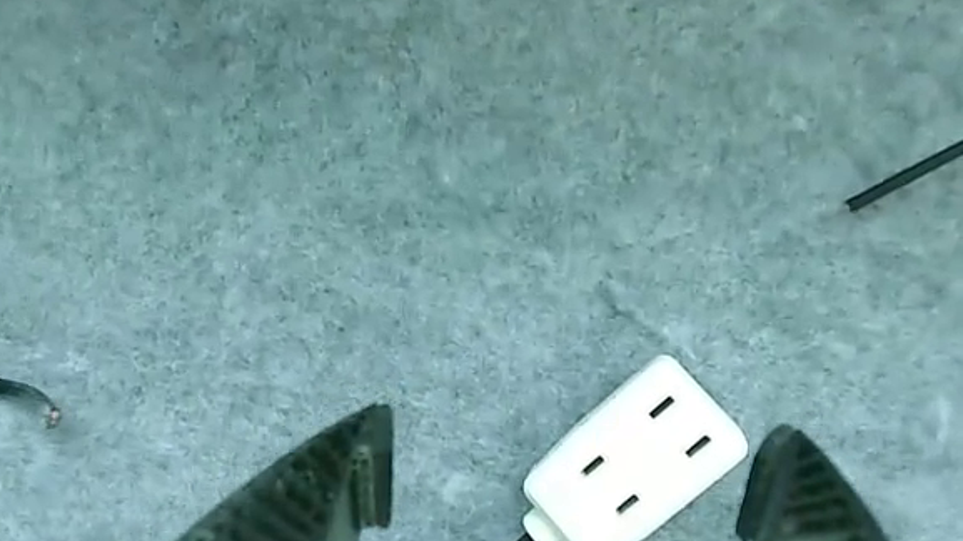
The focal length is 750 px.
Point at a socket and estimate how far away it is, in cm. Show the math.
Pixel: (635, 461)
Endpoints: (582, 417), (667, 520)
Size in pixels = sqrt((667 - 582)^2 + (520 - 417)^2) = 134 px
Physical size: about 3.1 cm
Distance = focal length * physical size / size in pixels = 750 * 3.1 / 134 = 17.4 cm
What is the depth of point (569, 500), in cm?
18.8
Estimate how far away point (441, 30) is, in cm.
21.9
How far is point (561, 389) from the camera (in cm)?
20.4
